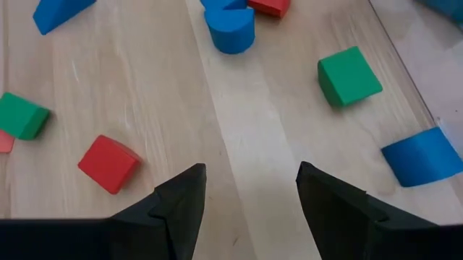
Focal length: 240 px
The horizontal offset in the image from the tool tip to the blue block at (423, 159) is one hundred nine millimetres right.
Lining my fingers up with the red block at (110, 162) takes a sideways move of one hundred one millimetres left.
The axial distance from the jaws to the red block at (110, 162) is fifty-seven millimetres.
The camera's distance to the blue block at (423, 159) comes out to one hundred forty-six millimetres.
